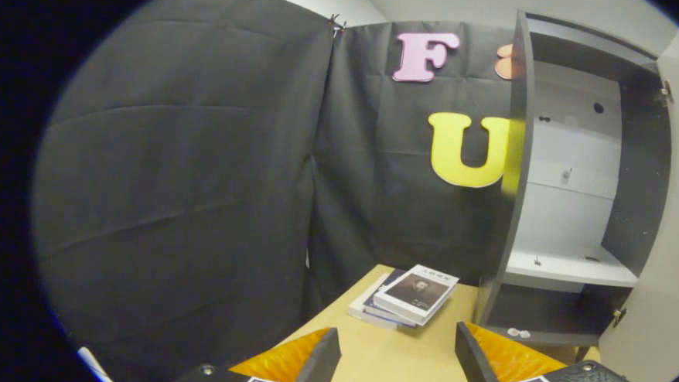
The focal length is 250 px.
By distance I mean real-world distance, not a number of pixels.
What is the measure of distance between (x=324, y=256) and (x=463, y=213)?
0.715 metres

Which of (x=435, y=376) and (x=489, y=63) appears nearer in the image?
(x=435, y=376)

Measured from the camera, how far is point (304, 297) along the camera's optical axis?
1145 mm

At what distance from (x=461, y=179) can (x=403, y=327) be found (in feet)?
2.116

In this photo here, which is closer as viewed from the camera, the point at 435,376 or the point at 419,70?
the point at 435,376

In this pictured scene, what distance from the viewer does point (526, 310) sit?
444 mm

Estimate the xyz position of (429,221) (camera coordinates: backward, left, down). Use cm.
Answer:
(-93.3, -35.9, 13.8)

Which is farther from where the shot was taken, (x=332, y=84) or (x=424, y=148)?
(x=332, y=84)

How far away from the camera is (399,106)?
3.241 ft

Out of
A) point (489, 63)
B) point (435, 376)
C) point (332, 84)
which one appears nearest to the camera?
point (435, 376)

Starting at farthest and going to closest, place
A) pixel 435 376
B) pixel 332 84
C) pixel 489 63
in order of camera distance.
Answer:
pixel 332 84 → pixel 489 63 → pixel 435 376

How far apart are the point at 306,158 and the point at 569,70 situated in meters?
1.140

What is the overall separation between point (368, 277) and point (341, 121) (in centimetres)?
78.3

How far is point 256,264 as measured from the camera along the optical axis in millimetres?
947

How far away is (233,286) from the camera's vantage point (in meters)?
0.867

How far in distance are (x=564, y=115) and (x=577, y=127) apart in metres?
0.061

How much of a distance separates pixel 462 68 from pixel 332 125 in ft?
2.132

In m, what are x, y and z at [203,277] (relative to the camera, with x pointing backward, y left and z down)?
(-0.781, 0.536, 0.342)

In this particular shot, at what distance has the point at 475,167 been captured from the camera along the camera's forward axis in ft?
2.751

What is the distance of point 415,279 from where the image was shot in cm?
75.2

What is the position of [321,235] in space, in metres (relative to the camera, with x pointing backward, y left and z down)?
(-1.175, 0.092, 0.240)

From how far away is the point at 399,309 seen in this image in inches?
23.61

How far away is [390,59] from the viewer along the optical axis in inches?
39.43
